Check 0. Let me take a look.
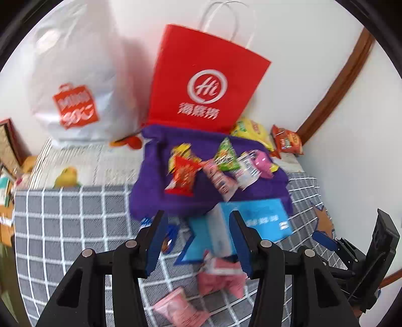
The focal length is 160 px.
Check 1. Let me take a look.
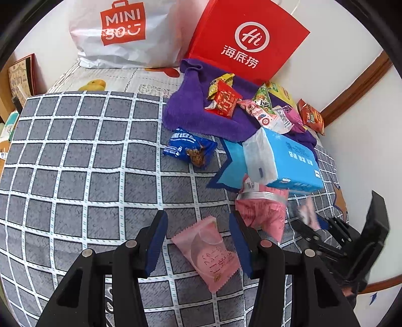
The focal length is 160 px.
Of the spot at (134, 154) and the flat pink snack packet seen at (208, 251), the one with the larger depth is the spot at (134, 154).
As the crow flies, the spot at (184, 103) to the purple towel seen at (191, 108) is 1.3 cm.
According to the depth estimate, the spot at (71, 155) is 14.0 cm from the camera.
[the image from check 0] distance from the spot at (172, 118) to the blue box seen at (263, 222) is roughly 29.4 cm
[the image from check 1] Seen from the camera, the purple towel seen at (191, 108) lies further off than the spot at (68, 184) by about 6.9 cm.
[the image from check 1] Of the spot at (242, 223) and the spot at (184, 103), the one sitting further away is the spot at (184, 103).
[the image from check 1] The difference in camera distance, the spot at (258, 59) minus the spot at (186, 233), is 13.1 cm.
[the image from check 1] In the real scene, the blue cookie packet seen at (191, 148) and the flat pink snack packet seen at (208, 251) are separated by 12.2 cm, point to point.
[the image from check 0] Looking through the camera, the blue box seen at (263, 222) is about 24.4 cm away.
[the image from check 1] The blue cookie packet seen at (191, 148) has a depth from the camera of 19.1 cm.
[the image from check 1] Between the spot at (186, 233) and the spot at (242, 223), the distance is 7.2 cm.
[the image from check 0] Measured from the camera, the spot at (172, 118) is 34.4 cm away.
